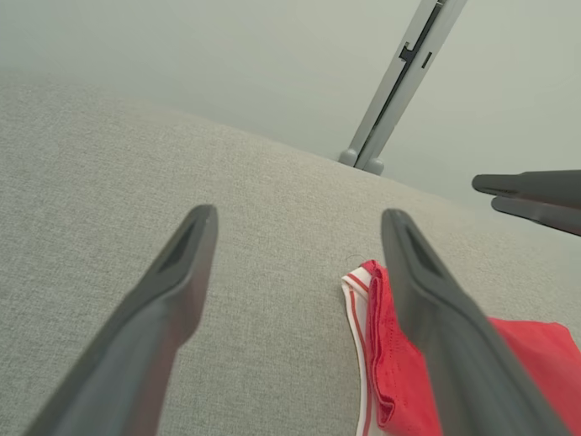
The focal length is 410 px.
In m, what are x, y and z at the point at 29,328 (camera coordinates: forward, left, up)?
(0.245, 0.157, -0.067)

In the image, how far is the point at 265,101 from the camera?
2.933 ft

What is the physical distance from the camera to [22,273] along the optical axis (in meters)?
0.267

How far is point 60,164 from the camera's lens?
1.177 feet

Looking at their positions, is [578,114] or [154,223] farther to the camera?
[578,114]

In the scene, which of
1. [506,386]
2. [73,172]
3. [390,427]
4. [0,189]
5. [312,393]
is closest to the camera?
[506,386]

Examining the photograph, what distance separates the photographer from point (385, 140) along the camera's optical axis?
0.955 m

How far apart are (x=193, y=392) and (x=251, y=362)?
4.4 centimetres

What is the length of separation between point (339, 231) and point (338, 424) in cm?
19.8

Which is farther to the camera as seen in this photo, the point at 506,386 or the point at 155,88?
the point at 155,88

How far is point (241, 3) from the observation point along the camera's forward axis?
77.5cm

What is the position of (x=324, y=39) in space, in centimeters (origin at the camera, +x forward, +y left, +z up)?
(81.8, -7.1, 36.5)

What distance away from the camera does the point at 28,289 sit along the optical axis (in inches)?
10.29

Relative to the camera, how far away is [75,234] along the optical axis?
0.304 meters

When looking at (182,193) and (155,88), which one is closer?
(182,193)

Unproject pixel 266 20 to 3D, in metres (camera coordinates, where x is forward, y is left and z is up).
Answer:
(0.794, 0.048, 0.394)

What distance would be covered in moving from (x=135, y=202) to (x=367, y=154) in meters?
0.718

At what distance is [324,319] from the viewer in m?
0.329

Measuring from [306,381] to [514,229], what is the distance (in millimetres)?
475

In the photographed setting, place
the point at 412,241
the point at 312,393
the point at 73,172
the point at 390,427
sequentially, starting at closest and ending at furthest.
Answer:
the point at 412,241, the point at 390,427, the point at 312,393, the point at 73,172

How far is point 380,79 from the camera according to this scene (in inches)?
34.19

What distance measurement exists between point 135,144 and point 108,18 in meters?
0.527

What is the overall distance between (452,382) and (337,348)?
25.6 centimetres
